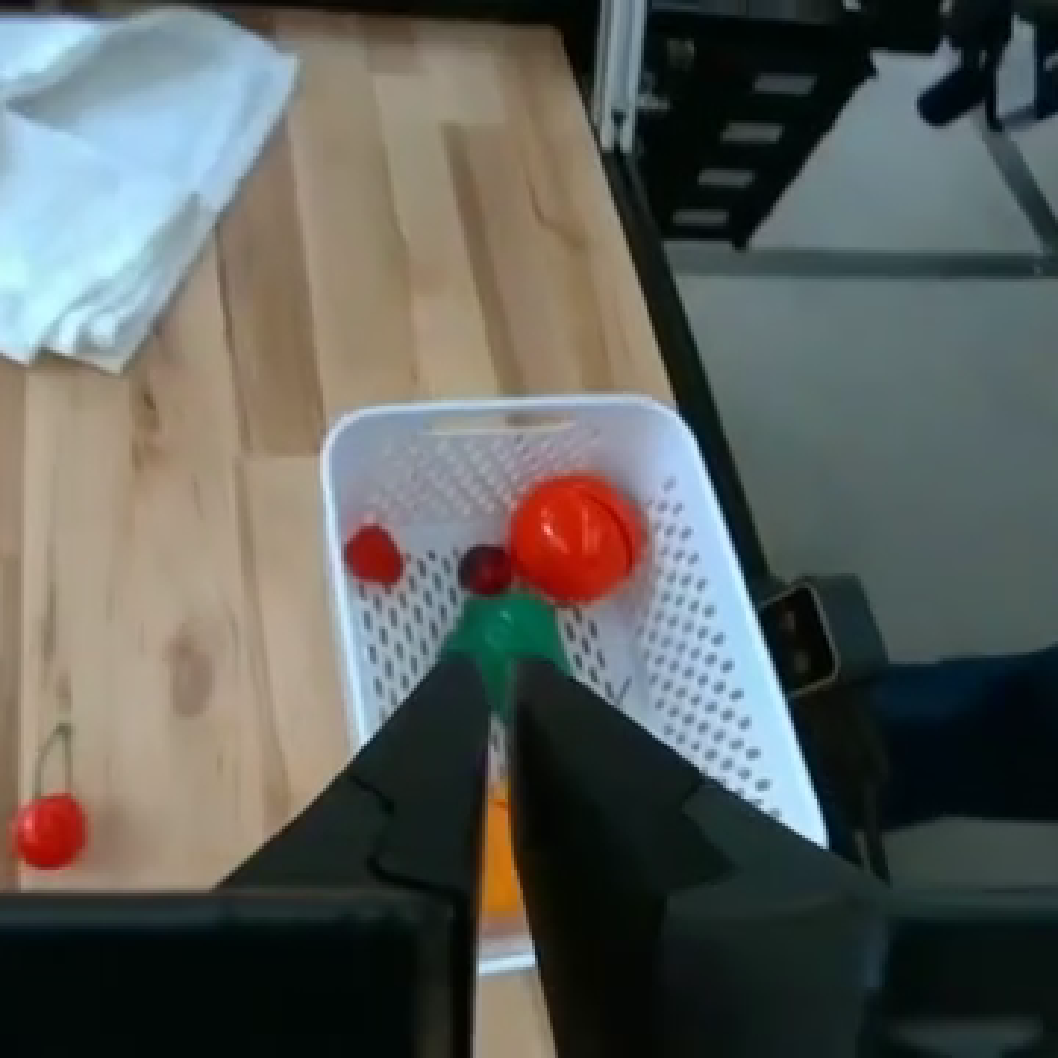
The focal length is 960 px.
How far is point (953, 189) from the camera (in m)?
1.895
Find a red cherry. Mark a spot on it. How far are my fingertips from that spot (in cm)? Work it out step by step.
Where the fingertips would meet: at (512, 704), depth ≈ 11.0 cm
Red cherry: at (48, 821), depth ≈ 33.3 cm
Forward = object depth − fingertip depth = 33.3 − 11.0 = 22.3 cm
Right of the fingertips ≈ -14.2 cm
Down from the fingertips ≈ 8.0 cm
Straight-line distance = √(forward² + right² + down²) = √(22.3² + (-14.2)² + 8.0²) = 27.6 cm
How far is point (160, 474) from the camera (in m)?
0.420
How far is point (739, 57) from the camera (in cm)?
64.2
